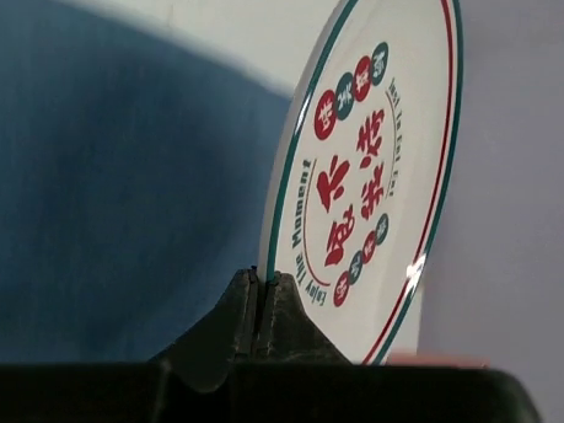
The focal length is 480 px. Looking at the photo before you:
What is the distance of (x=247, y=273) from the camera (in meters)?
0.14

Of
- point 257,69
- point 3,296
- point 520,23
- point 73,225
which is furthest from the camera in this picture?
point 520,23

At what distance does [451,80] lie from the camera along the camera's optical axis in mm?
239

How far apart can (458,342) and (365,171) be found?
2.375 ft

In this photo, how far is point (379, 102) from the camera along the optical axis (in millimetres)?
193

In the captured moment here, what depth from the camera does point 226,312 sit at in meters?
0.10

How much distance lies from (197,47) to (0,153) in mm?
163

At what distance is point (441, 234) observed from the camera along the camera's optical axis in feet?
2.80

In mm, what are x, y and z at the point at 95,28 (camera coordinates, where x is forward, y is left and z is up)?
(278, 107, 104)

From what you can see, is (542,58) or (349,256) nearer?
(349,256)

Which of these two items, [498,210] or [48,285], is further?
[498,210]

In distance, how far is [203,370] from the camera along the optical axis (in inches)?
2.89

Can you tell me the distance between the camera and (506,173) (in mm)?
798

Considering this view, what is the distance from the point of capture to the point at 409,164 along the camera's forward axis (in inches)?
9.49

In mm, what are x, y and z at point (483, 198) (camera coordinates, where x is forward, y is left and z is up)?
(817, -343, 22)

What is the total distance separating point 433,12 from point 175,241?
0.21m

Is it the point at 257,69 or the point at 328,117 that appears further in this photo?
the point at 257,69

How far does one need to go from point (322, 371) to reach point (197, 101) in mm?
332

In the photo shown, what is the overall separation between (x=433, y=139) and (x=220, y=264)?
0.625 feet

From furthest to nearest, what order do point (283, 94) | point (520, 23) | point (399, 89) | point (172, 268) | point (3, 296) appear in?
point (520, 23) > point (283, 94) > point (172, 268) > point (3, 296) > point (399, 89)

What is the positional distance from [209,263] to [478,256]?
0.60 metres

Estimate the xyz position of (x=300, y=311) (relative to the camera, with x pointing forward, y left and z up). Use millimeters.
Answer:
(106, -4, -22)

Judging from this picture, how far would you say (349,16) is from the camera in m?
0.15
